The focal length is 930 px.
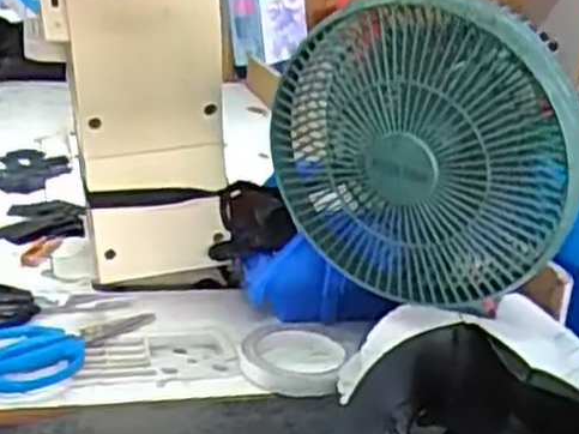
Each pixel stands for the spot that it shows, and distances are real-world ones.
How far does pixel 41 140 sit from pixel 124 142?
519 mm

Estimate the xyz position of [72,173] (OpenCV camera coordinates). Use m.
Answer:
(-0.277, -0.056, 1.191)

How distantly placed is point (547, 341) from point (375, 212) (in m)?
0.183

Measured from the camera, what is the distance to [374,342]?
74.9 cm

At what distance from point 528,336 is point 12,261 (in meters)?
0.531

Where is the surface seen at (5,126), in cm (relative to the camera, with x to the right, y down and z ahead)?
(-44.3, -14.1, 145.3)

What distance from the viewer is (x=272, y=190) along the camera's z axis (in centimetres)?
93.9

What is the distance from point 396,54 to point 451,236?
0.140m

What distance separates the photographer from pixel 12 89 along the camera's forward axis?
167.5cm

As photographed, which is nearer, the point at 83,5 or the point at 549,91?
the point at 549,91

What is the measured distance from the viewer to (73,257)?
972 millimetres

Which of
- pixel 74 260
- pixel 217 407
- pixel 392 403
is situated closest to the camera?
pixel 392 403

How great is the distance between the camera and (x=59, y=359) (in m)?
0.763

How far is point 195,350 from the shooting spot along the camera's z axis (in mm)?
829

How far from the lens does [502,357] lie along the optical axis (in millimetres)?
586

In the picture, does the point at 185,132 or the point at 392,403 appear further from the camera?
the point at 185,132

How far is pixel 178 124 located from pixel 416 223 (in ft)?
0.880

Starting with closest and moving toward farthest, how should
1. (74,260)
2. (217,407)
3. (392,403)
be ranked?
(392,403)
(217,407)
(74,260)

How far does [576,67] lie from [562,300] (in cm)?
146.0

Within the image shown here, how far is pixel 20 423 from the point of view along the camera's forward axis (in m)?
0.679

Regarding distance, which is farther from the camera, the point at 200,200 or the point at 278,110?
the point at 200,200

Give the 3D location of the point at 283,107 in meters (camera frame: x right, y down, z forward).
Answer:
(-0.005, -0.087, 0.739)

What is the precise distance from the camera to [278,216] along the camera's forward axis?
35.22 inches
